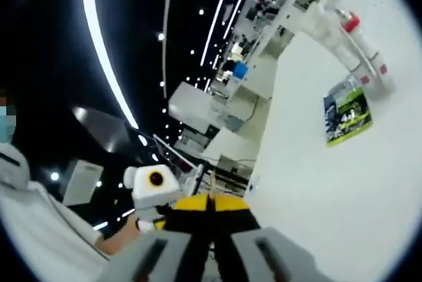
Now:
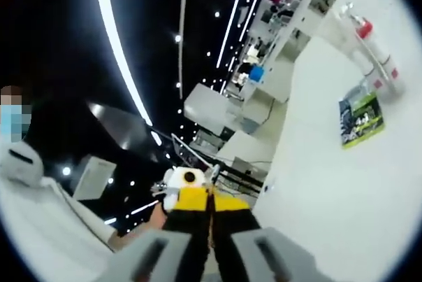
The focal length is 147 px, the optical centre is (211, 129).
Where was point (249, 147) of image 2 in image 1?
[234, 144]
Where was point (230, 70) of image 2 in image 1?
[214, 68]
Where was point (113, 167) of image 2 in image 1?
[100, 170]
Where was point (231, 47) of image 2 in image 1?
[215, 45]
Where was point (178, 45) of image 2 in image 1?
[161, 43]
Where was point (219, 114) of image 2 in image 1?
[203, 112]
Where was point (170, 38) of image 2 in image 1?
[153, 36]
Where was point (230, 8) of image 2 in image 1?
[215, 5]
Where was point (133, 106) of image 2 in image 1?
[117, 107]
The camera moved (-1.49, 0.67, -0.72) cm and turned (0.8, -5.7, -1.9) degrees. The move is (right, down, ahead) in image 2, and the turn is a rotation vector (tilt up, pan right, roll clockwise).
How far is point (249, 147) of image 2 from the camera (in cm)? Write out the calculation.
Match in image 1: (234, 144)
Lens distortion: small
With the camera's turn undone = (234, 144) rotated by (-0.8, 5.7, 1.9) degrees = (249, 147)
Disparity in x = 249 − 249 = 0 px, too small to triangulate
Depth by eye ≈ 208.1 cm
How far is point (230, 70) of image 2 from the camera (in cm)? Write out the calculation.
Match in image 1: (214, 68)
Lens distortion: small
With the camera's turn undone = (214, 68) rotated by (-0.8, 5.7, 1.9) degrees = (231, 70)
Disparity in x = 231 − 230 = 1 px, too small to triangulate
Depth by eye ≈ 494.8 cm
